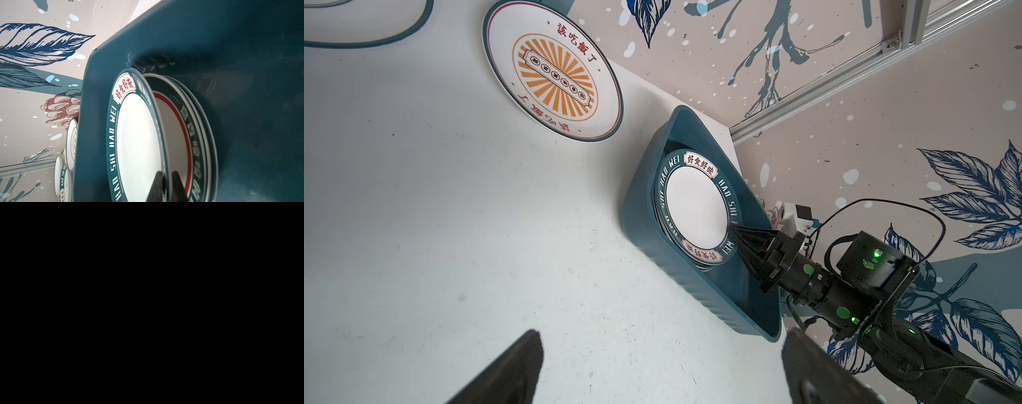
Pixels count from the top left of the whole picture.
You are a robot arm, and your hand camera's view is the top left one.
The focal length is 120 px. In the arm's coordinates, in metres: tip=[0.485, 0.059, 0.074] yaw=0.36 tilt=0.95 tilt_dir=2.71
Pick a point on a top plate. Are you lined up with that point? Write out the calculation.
Top plate: pixel (137, 132)
Spot straight below the gripper: (186, 168)
Offset right in the image ≈ -0.072 m
Offset up in the image ≈ 0.029 m
Image right, in the arm's axes = (cos(yaw), sin(yaw)) = (cos(0.36), sin(0.36)) = (0.936, 0.352)
Image up, in the arm's axes = (-sin(yaw), cos(yaw)) = (-0.352, 0.936)
Move = offset right · image right + offset up · image up = -0.072 · (0.936, 0.352) + 0.029 · (-0.352, 0.936) = (-0.078, 0.002) m
Target = tip + move = (0.485, 0.059) + (-0.078, 0.002) = (0.407, 0.061) m
Length of the move = √((-0.078)² + 0.002²) = 0.078 m
Lined up (within 0.02 m)? 0.078 ≥ 0.02, so no
